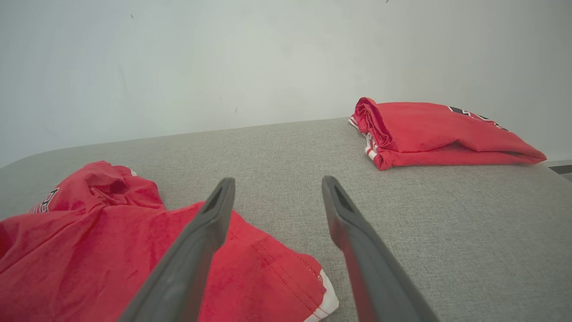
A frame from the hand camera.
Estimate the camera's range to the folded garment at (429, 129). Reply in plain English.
The camera is separated from the folded garment at (429, 129) by 27.3 cm.
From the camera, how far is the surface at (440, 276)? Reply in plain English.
In this image, the depth of the surface at (440, 276) is roughly 16.2 cm.
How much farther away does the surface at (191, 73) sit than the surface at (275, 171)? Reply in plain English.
From the camera, the surface at (191, 73) is more distant than the surface at (275, 171) by 25.8 cm.
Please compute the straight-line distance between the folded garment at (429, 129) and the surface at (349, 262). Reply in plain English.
The Euclidean distance from the folded garment at (429, 129) to the surface at (349, 262) measures 27.0 cm.
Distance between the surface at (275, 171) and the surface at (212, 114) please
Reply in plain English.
Straight-line distance, the surface at (275, 171) to the surface at (212, 114): 40.1 cm.
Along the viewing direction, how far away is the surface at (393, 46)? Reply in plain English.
The surface at (393, 46) appears at a camera distance of 50.3 cm.
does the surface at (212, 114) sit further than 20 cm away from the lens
yes
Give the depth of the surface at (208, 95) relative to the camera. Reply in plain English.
Seen from the camera, the surface at (208, 95) lies at a depth of 56.8 cm.
